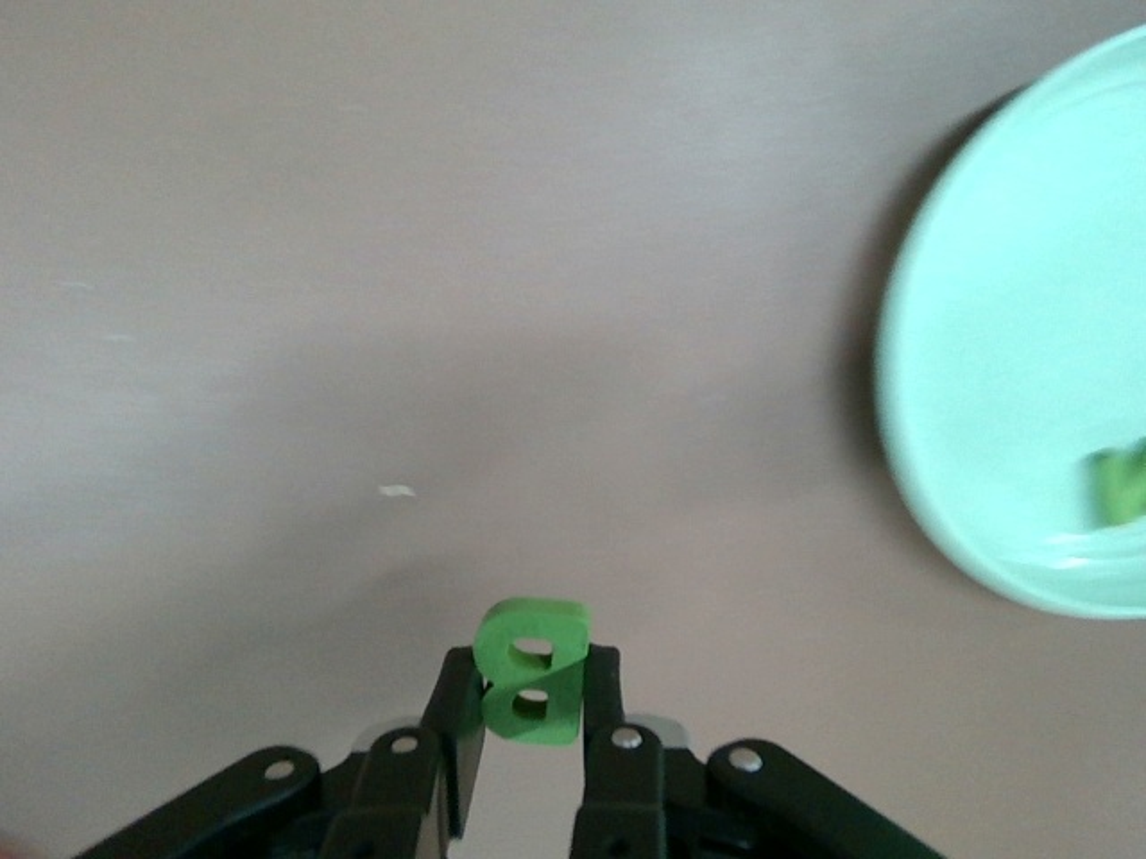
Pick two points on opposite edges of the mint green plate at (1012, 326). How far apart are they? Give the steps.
Physical span ≈ 16.5 cm
Edge pixels: (1011, 102), (1011, 596)
Span in the image = 596 - 102 = 494 px
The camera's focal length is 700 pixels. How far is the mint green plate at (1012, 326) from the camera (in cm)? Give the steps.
Depth = focal length · physical span / span in the image = 700 · 16.5 / 494 = 23.4 cm
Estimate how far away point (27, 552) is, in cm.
25.5
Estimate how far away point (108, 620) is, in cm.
26.2
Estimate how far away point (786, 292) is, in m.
0.244
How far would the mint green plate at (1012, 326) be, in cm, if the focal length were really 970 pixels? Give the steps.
Depth = focal length · physical span / span in the image = 970 · 16.5 / 494 = 32.4 cm
